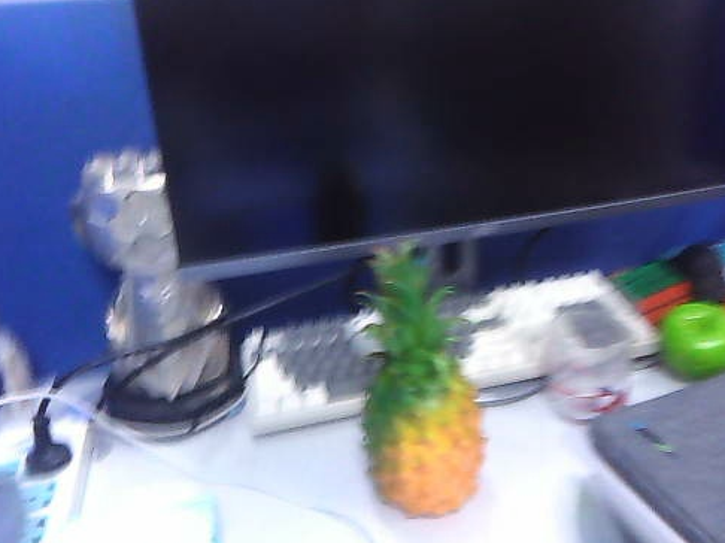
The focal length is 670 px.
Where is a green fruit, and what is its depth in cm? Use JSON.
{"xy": [701, 336], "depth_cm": 68.3}
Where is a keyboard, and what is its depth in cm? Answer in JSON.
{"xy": [311, 379], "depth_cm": 69.8}
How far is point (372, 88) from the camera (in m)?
0.616
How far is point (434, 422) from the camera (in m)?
0.525
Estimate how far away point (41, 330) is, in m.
0.783
